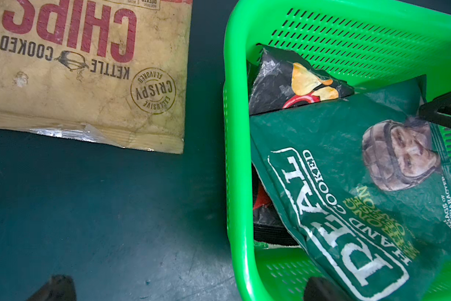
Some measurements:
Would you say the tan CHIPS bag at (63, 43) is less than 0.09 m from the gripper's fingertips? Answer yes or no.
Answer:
No.
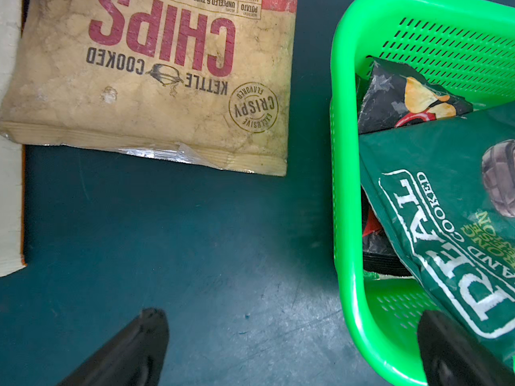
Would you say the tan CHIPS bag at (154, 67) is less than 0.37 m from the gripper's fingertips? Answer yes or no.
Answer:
Yes.
